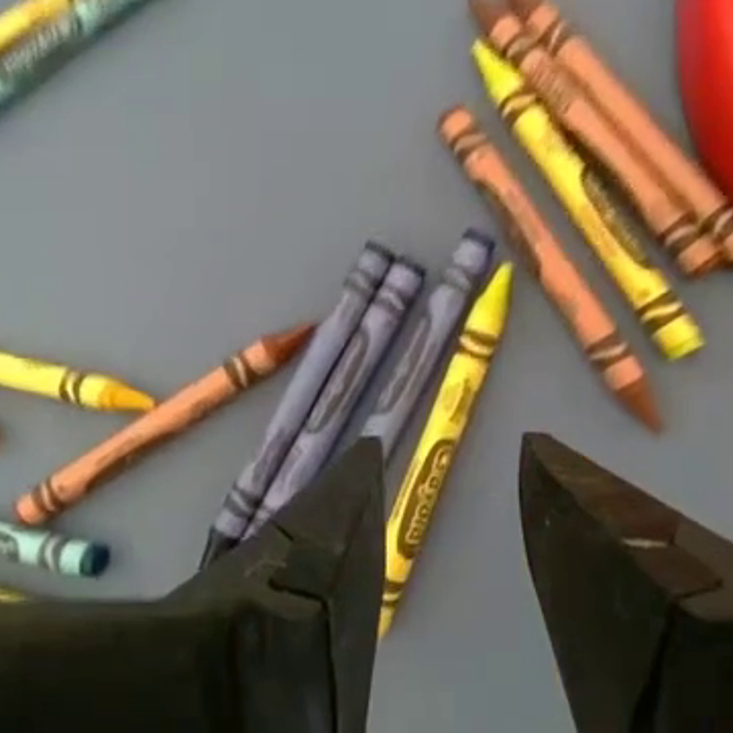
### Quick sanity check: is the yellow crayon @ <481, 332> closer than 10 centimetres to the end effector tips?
yes

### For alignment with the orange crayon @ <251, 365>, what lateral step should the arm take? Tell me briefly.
4.4 centimetres to the left, roughly.

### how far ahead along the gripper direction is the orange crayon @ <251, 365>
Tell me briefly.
5.8 centimetres.

